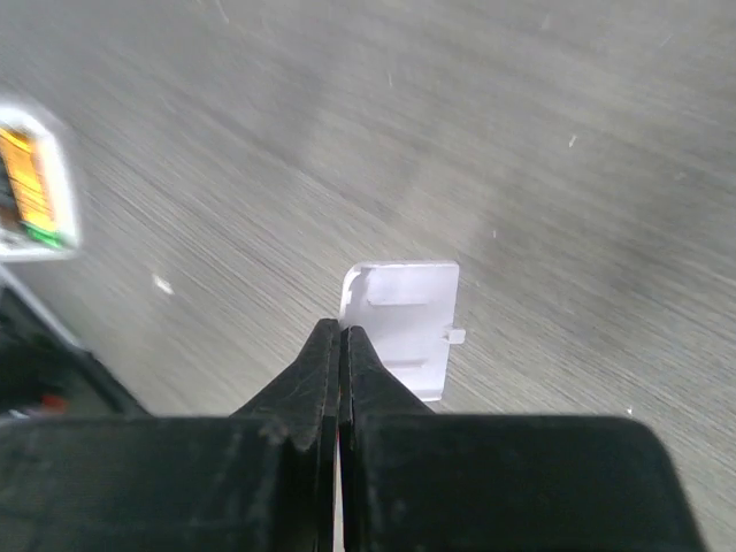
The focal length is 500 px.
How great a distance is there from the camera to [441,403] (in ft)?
0.864

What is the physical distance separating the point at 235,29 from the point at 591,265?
0.243 metres

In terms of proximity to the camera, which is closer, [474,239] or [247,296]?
[474,239]

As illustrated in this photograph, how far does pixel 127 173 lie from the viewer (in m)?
0.355

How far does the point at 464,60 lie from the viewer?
9.39 inches

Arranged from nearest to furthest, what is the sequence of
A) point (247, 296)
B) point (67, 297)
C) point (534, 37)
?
1. point (534, 37)
2. point (247, 296)
3. point (67, 297)

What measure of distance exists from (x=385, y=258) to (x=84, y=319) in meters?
0.280

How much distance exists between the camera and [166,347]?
35.7 cm

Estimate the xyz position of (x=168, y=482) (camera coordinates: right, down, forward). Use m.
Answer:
(-0.013, 0.013, 0.031)

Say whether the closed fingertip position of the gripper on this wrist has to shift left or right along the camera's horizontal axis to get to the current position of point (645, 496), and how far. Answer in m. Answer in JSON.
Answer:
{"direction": "right", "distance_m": 0.026}

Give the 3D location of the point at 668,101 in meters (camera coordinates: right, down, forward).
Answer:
(0.121, -0.070, 0.204)

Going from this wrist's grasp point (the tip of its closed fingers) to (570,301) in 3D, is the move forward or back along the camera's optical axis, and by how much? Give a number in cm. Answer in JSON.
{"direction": "forward", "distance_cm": 8.0}

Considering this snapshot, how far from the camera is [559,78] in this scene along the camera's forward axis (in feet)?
0.725

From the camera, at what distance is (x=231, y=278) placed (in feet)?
1.050

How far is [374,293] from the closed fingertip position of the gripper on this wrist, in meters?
0.017

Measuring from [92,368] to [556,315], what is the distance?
35.8 cm

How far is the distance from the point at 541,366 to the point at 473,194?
0.289 feet

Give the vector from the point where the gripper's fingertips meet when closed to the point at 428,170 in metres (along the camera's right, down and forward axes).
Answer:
(0.038, -0.071, 0.103)

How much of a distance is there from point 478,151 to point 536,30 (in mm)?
57

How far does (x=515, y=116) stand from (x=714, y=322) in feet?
0.395

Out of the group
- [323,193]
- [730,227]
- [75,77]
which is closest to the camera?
[730,227]

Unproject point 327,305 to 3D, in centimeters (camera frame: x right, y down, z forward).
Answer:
(-2.4, 1.7, 28.9)

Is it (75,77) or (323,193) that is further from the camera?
(75,77)

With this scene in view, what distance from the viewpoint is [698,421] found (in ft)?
0.692

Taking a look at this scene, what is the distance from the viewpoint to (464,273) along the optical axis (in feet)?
0.820

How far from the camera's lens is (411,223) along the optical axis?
0.853 feet
